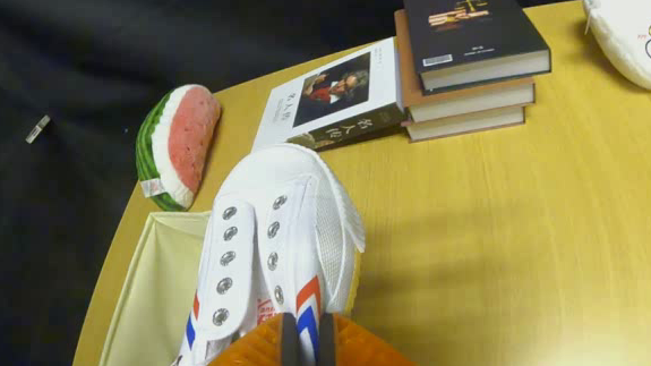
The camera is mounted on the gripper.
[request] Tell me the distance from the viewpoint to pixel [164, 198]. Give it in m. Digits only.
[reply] 0.639
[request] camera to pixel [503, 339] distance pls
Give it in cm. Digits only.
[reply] 30.7
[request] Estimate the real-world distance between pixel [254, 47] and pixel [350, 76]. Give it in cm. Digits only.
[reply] 39.6
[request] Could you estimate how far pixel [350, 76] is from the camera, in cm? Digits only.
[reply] 54.8
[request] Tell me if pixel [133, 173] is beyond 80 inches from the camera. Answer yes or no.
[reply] no
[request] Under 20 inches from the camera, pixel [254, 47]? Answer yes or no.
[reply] no
